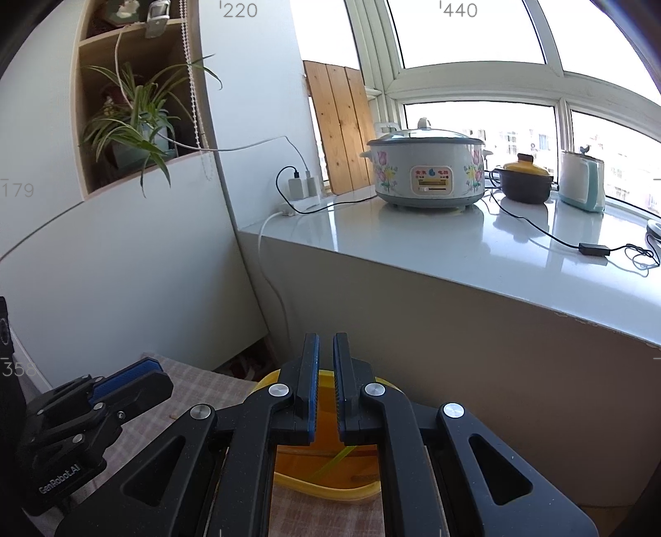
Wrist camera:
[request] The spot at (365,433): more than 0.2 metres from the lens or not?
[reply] No
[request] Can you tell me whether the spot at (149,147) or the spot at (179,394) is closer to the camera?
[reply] I'd say the spot at (149,147).
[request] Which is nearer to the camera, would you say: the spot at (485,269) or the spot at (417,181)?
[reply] The spot at (485,269) is closest.
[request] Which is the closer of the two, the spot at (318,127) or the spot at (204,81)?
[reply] The spot at (204,81) is in front.
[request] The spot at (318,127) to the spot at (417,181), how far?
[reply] My estimate is 0.372 metres.
